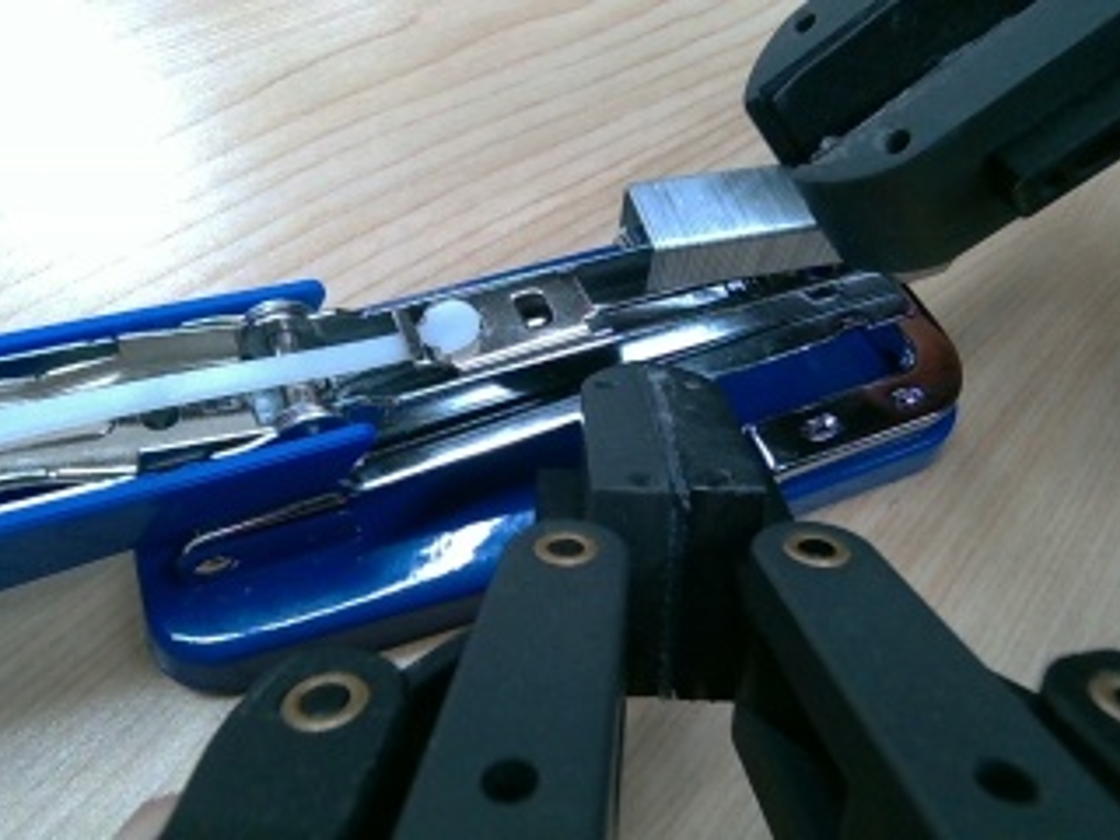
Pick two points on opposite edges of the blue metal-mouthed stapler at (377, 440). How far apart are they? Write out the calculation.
True size ≈ 4.3 cm
Endpoints: (349, 314), (421, 631)
Size in the image = √((421 - 349)² + (631 - 314)²) = 325 px
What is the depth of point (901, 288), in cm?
13.2
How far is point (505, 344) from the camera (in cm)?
9.8
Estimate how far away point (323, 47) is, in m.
0.180
